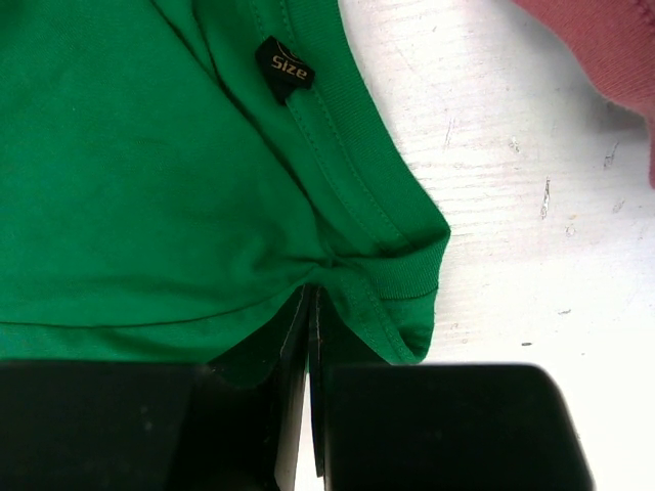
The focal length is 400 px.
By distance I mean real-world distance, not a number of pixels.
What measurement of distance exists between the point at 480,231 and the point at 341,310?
6.2 cm

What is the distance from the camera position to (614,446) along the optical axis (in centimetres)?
21.2

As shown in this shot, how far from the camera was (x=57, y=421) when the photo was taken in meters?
0.031

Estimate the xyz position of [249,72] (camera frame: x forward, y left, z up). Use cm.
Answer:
(12.4, 2.4, 5.6)

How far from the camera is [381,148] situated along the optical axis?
0.133 metres

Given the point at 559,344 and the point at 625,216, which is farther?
the point at 559,344

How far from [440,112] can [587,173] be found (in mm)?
61

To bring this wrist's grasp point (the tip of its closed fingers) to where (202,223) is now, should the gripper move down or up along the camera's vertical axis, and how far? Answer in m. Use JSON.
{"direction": "up", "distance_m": 0.027}

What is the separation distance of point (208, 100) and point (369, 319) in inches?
3.75

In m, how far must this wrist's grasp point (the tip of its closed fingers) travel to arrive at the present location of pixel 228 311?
0.036

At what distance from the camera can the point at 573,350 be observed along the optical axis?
0.182 m

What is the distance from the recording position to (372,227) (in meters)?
0.144

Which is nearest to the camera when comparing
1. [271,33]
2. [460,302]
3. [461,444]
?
[461,444]

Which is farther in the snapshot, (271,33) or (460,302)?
(460,302)

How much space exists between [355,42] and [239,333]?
117 mm

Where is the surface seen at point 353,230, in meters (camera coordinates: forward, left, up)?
(0.145, -0.009, 0.008)

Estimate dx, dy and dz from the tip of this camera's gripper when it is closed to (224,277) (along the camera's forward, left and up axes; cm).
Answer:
(0.4, 3.3, 0.7)

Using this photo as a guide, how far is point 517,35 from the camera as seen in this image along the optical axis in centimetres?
12.4

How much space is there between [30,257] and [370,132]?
13.4 cm

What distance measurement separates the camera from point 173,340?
169 mm

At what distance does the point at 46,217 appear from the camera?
0.142m

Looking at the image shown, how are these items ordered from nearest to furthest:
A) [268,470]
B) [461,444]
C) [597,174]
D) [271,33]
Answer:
1. [461,444]
2. [268,470]
3. [271,33]
4. [597,174]

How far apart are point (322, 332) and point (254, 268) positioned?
2.37 inches

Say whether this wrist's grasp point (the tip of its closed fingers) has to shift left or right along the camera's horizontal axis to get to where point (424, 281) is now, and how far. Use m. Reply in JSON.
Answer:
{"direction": "right", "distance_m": 0.043}

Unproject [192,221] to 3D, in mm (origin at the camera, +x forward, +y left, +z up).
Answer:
(144, 48, 11)

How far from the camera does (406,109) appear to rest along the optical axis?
0.441ft

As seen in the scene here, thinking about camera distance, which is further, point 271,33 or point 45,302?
point 45,302
